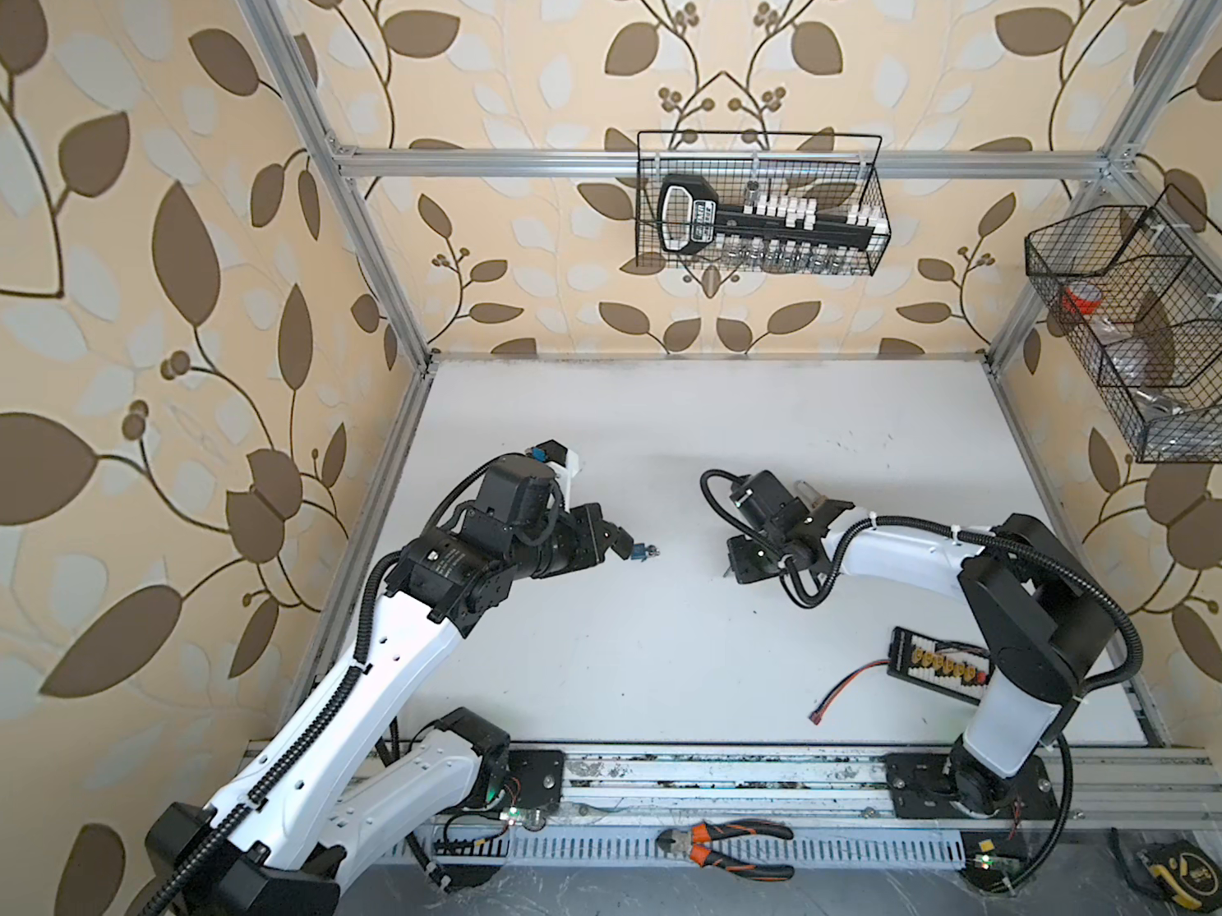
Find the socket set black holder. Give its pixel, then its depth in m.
(781, 224), 0.840 m
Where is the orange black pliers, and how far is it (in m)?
(693, 842), 0.703 m
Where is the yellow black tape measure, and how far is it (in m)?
(1189, 875), 0.665 m
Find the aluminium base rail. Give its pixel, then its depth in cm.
(827, 808), 74.1 cm
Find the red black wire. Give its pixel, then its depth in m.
(835, 691), 0.823 m
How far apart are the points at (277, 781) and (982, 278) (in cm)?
120.1
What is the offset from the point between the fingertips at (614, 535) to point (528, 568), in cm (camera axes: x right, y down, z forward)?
-6.9, 0.3, -15.3
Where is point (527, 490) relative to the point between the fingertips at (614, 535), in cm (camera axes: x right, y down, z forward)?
-6.3, -7.8, -18.7
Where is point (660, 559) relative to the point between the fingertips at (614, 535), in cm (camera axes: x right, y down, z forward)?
5.3, 7.7, 20.7
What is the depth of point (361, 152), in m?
0.941
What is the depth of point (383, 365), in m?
1.162
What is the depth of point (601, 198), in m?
0.989
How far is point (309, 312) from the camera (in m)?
0.911
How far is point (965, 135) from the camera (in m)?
0.916
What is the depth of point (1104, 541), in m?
0.977
